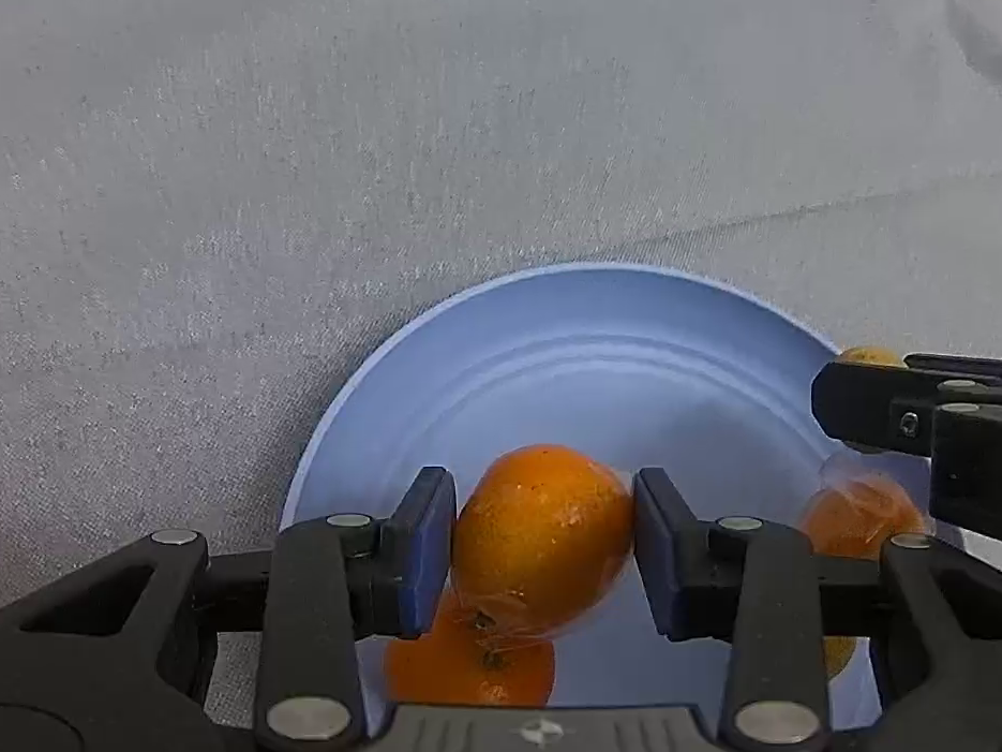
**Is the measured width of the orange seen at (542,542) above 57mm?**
no

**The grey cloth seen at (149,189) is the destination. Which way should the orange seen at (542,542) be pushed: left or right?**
left

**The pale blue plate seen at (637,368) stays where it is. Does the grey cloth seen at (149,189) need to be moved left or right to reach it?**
right

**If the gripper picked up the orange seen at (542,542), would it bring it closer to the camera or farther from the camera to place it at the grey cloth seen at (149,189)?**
farther

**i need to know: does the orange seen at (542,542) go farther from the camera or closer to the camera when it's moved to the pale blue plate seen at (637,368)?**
farther

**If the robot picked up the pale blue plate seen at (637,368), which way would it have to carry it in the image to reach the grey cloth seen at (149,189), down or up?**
up

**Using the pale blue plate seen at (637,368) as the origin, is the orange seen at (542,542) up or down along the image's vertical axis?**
down

